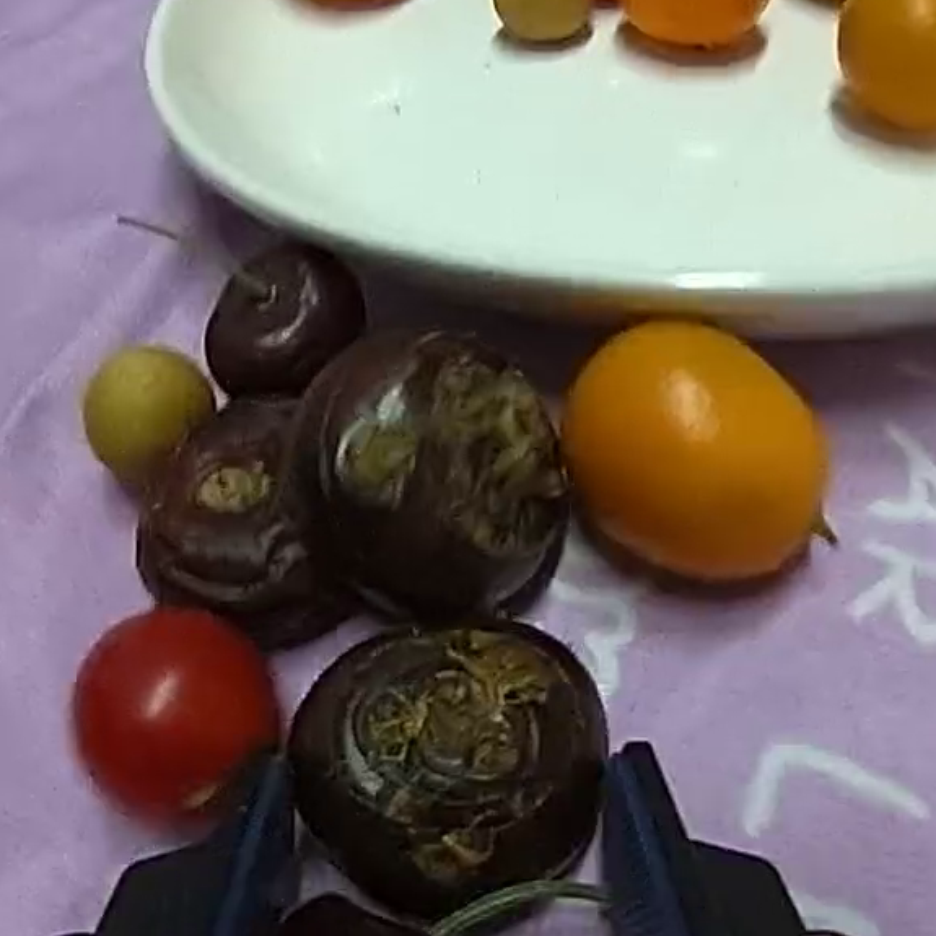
From the camera's angle, does the red tomato seen at (176, 713) head right if it's pushed at the dark brown fruit seen at (450, 762)?
[A] yes
[B] no
A
If the arm is centered on the yellow fruit seen at (145, 414) and needs to be centered on the dark brown fruit seen at (450, 762), does it move right or left in the camera view?
[A] right
[B] left
A
